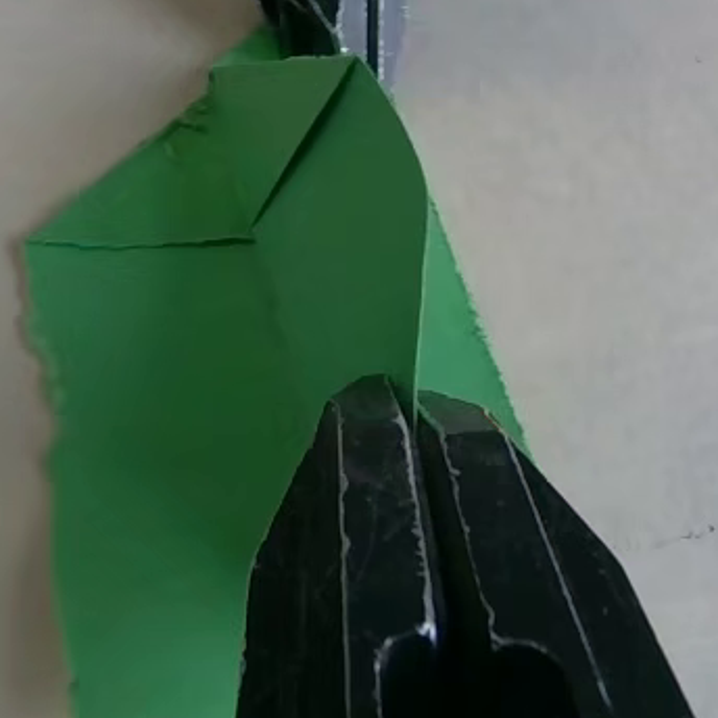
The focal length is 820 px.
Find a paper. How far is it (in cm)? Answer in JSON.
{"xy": [255, 264], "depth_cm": 13.7}
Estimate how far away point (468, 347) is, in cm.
13.4
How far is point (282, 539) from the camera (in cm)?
6.9
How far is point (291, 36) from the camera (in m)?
0.147
